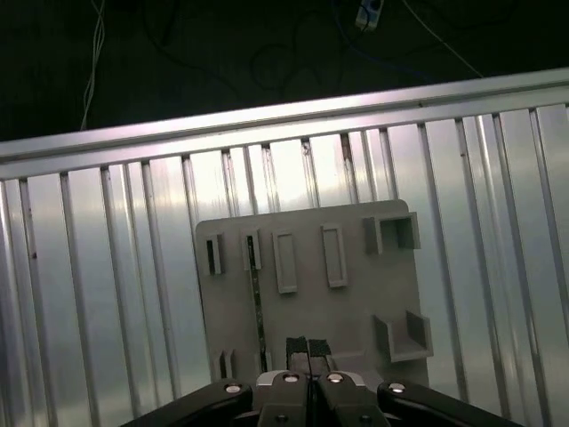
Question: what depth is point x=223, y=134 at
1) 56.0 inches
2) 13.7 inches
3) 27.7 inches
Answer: 2

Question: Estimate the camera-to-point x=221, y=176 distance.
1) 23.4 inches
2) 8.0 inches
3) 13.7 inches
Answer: 3

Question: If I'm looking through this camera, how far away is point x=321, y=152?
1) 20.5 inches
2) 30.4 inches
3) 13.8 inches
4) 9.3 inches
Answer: 3

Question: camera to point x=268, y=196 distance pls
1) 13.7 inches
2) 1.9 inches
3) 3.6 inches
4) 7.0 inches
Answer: 1

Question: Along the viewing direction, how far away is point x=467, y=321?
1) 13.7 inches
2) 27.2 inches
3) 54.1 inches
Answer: 1

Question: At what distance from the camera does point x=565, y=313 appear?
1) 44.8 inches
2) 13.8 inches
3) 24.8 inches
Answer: 2

